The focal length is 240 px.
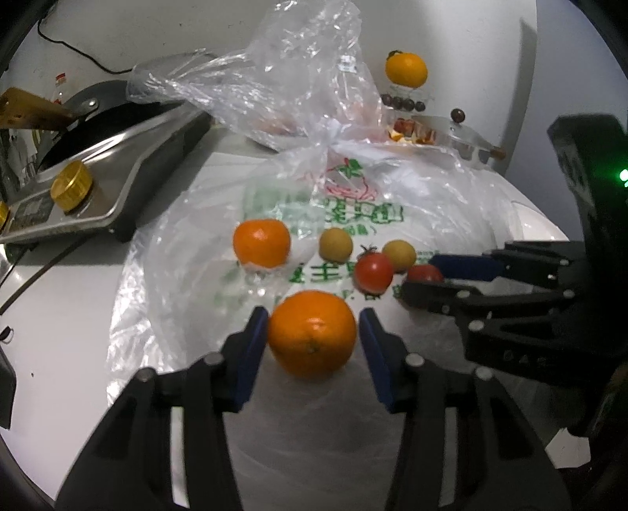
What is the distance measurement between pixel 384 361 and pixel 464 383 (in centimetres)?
3.1

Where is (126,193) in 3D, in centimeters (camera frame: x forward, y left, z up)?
(13.0, 13.3, 4.3)

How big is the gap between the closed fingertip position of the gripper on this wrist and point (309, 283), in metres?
0.04

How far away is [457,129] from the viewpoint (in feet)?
1.07

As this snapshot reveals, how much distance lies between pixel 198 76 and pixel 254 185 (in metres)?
0.29

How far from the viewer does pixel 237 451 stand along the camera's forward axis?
0.08m

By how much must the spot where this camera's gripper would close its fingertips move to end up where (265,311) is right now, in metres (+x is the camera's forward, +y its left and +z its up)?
(-0.020, 0.022, 0.008)

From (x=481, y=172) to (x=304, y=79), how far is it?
0.39m

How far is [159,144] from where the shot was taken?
6.76 inches

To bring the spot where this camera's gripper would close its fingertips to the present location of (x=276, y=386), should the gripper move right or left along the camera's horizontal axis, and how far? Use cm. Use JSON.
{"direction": "left", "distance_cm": 1.9}

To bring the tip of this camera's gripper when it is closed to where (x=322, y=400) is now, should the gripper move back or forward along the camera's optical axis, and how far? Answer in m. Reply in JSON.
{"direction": "back", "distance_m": 0.021}

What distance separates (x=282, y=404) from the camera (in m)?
0.11

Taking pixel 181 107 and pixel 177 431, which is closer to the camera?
pixel 177 431

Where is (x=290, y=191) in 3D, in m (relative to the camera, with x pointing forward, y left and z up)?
(0.220, 0.020, 0.058)

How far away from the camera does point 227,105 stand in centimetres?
27.5

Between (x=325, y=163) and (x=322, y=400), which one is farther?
(x=325, y=163)

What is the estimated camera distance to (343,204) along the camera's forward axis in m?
0.24

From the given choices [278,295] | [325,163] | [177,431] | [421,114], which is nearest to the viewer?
[177,431]

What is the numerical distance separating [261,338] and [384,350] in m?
0.05

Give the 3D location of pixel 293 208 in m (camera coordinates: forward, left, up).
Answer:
(0.220, 0.018, 0.042)

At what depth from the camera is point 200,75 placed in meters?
0.29

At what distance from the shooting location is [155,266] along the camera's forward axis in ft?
0.32

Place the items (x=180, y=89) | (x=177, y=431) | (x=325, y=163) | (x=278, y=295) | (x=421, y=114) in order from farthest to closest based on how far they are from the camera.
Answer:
(x=421, y=114) → (x=180, y=89) → (x=325, y=163) → (x=278, y=295) → (x=177, y=431)

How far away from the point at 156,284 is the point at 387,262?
0.450ft

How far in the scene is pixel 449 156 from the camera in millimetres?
187

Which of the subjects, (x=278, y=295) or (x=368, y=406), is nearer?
(x=368, y=406)

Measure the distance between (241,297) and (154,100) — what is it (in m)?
0.33
